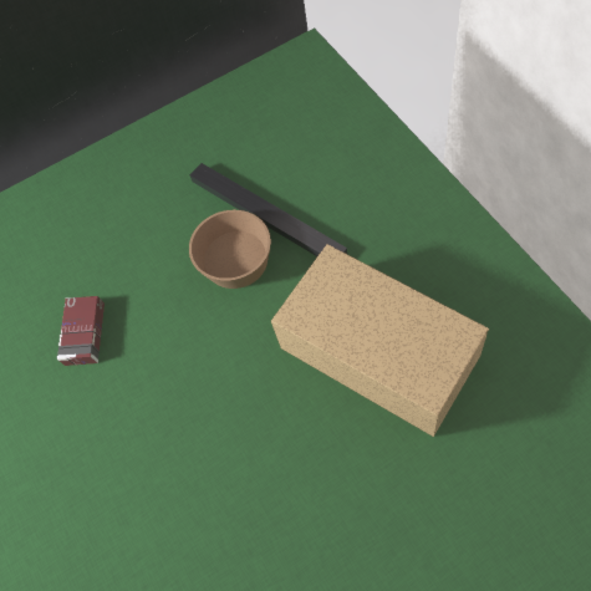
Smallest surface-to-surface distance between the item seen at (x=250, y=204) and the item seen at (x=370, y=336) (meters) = 0.012
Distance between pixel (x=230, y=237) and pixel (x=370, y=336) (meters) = 0.247
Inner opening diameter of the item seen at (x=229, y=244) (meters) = 0.089
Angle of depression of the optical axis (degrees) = 63
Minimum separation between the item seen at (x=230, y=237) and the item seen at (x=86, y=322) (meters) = 0.115
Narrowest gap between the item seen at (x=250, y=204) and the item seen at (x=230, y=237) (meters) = 0.016
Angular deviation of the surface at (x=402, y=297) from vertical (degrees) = 90
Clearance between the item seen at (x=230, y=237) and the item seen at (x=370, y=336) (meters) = 0.065
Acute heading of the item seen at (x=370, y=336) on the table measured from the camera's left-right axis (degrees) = 34
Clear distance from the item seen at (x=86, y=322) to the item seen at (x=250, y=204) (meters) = 0.191
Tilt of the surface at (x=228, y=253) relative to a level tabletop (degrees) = 0
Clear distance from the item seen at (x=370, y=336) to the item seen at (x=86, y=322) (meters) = 0.208
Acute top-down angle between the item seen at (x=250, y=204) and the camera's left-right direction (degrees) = 37
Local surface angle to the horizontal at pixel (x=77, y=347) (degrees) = 0
